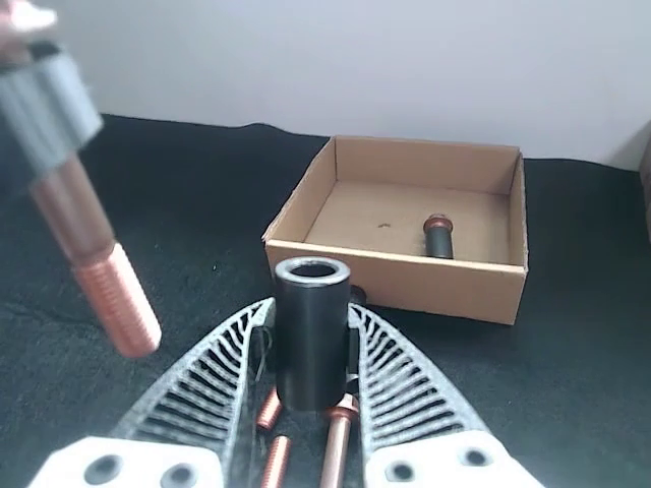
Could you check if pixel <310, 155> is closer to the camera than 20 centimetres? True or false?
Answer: false
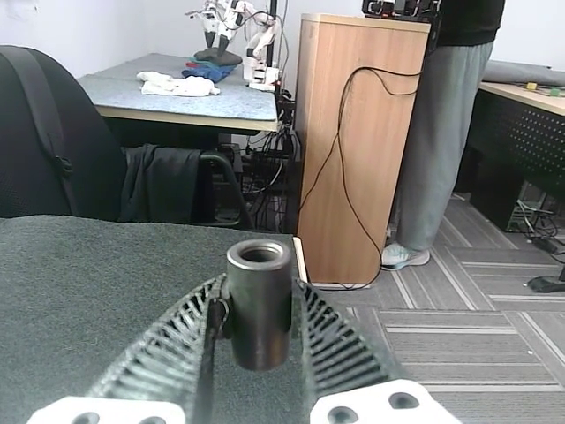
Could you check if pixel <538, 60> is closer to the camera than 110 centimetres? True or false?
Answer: false
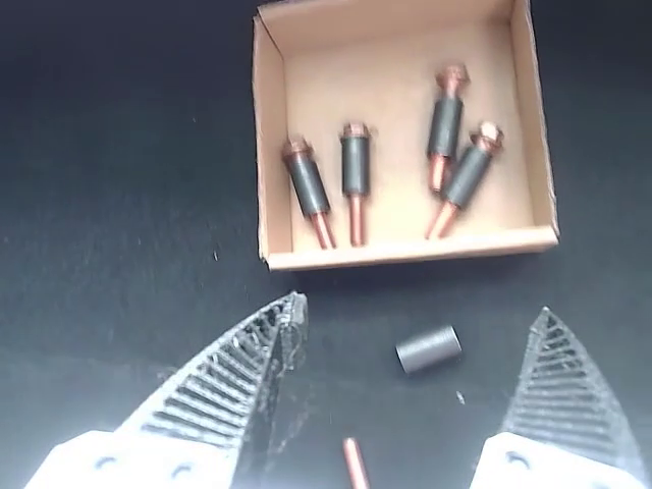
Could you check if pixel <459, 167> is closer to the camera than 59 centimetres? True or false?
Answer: true
